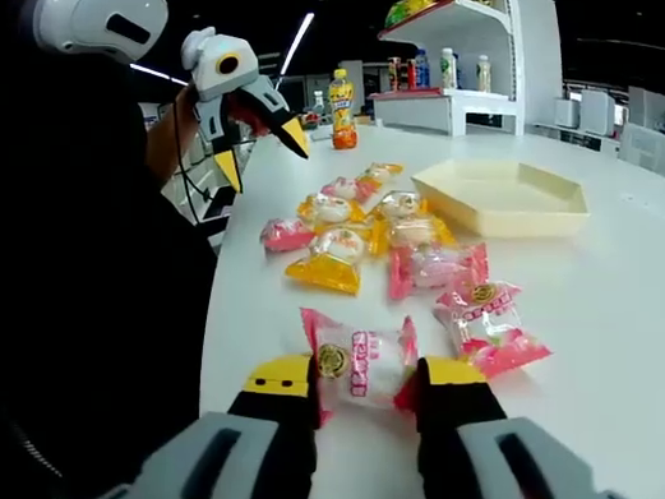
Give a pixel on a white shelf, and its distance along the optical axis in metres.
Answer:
(460, 27), 0.748 metres

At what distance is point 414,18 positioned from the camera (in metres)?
0.77

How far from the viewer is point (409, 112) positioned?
98.9cm

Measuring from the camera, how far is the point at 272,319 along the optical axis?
0.539 feet

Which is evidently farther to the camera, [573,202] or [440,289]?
[573,202]

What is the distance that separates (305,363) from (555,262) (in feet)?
0.67

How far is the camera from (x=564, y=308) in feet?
0.40

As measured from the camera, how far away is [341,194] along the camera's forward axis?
1.058 ft

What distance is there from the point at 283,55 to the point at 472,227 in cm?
577.7

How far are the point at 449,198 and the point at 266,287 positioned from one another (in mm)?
172

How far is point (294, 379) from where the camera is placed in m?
0.08

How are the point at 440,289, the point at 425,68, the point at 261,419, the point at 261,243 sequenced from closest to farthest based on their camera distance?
the point at 261,419
the point at 440,289
the point at 261,243
the point at 425,68

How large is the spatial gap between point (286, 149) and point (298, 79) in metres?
5.35

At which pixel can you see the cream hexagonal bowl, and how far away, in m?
(498,194), 0.278 m

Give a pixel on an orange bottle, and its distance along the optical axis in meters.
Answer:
(345,111), 0.618 meters

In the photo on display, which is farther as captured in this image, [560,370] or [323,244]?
[323,244]

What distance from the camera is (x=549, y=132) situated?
1.74 m

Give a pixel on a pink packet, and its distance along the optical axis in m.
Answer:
(358, 359), 0.093 m

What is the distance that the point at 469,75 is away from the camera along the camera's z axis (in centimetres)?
85.5

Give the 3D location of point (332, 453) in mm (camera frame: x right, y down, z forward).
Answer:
(-3, 84, 87)

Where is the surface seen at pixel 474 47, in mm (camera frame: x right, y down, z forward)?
(576, -858, 784)
